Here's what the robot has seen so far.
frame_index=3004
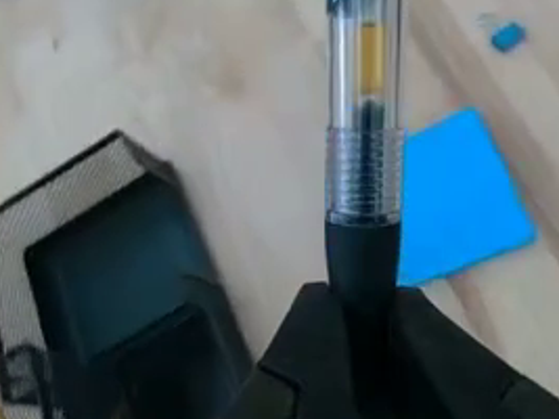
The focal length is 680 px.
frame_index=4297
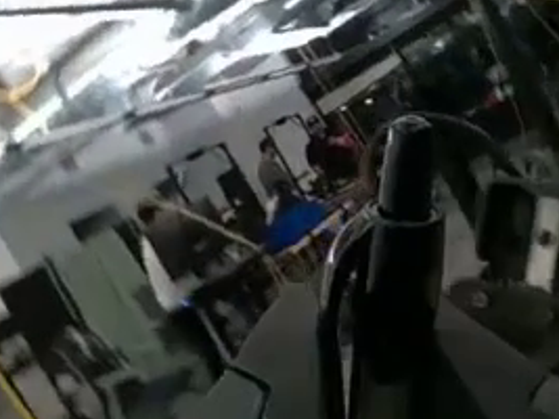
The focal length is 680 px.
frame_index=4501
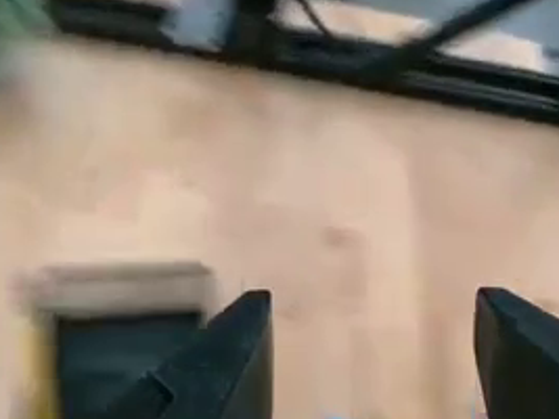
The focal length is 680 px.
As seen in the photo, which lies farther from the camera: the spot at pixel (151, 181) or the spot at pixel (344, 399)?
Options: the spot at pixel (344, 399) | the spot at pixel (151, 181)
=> the spot at pixel (151, 181)
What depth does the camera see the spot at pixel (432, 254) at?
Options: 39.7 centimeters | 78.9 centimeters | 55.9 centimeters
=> 55.9 centimeters
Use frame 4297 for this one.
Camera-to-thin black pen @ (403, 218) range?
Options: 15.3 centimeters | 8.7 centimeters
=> 8.7 centimeters
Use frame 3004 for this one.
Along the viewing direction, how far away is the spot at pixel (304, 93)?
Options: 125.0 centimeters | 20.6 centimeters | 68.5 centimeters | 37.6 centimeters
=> 37.6 centimeters
